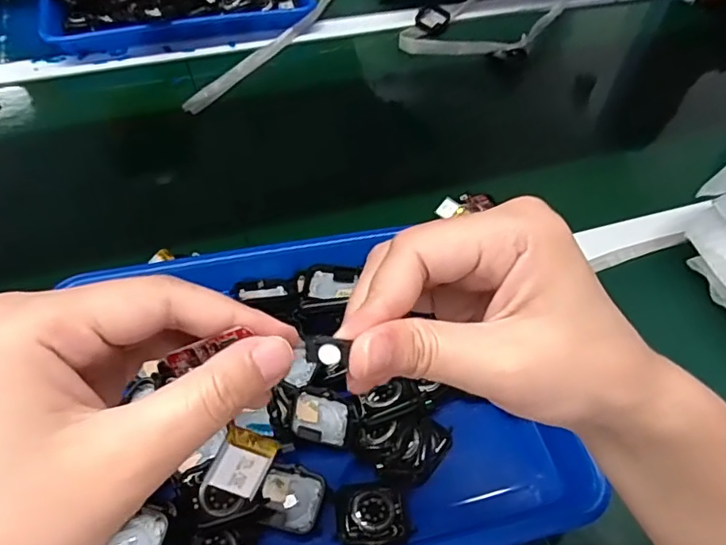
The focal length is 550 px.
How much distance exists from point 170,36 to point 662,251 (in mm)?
590

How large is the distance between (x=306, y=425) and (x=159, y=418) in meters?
0.214

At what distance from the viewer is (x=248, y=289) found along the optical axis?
41.7cm

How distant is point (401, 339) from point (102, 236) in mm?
972

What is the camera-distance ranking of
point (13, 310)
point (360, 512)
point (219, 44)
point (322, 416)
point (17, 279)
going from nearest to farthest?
point (13, 310), point (360, 512), point (322, 416), point (219, 44), point (17, 279)

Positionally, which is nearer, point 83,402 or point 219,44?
point 83,402

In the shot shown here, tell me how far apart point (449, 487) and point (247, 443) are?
0.668ft

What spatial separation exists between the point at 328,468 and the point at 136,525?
0.113 m

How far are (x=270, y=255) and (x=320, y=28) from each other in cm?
42.8

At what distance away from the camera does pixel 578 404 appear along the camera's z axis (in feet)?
0.578

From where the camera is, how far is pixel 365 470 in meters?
0.334

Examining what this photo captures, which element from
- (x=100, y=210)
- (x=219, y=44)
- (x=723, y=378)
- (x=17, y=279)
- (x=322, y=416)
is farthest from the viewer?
(x=100, y=210)

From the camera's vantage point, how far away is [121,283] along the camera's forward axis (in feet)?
0.492

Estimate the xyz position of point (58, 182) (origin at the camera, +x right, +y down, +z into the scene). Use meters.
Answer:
(-0.526, -0.154, 0.952)

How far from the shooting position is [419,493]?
0.330 m

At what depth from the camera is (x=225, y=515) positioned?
0.294 meters

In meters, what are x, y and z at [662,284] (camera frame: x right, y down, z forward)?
(0.252, 0.011, 0.470)

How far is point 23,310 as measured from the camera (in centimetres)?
13.5

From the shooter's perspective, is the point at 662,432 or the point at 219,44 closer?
the point at 662,432

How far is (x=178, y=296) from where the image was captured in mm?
157

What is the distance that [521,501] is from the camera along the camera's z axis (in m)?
0.335

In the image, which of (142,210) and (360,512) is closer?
(360,512)

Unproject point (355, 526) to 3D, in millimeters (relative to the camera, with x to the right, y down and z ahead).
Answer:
(-5, 147, 308)
